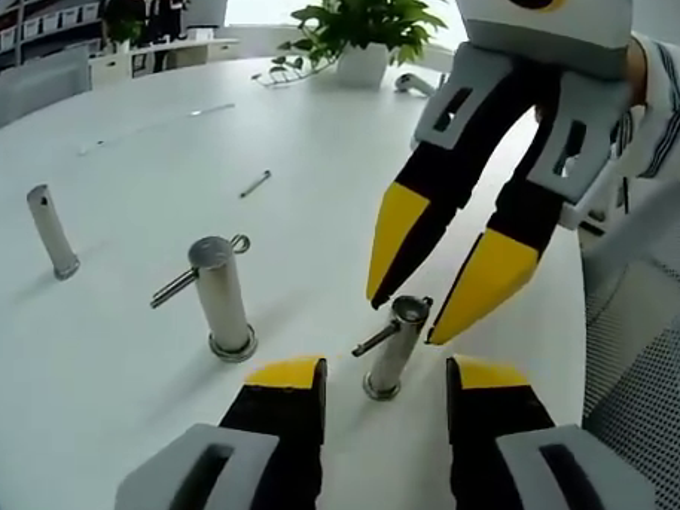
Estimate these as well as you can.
Which is farther away in this picture, the spot at [219, 332] or the spot at [359, 112]? Answer in a sentence.
Between the spot at [359, 112] and the spot at [219, 332], the one that lies farther from the camera is the spot at [359, 112].
Which is farther away in this picture, the spot at [296, 141] or the spot at [164, 198]? Answer in a sentence.
Between the spot at [164, 198] and the spot at [296, 141], the one that lies farther from the camera is the spot at [296, 141].
Which is farther away in this picture, the spot at [484, 14] or the spot at [247, 329]? Answer in a sentence.
Between the spot at [247, 329] and the spot at [484, 14], the one that lies farther from the camera is the spot at [247, 329].
At what distance from the camera does the spot at [511, 293] appear? (Unit: metres) Answer in a sentence.
The distance from the camera to the spot at [511, 293] comes out to 0.095 m.
How far apart are the spot at [359, 112] and the spot at [247, 329] in real space, point to point? (Unit: metres) Answer in a sentence.
The actual distance between the spot at [359, 112] and the spot at [247, 329] is close to 0.493 m.
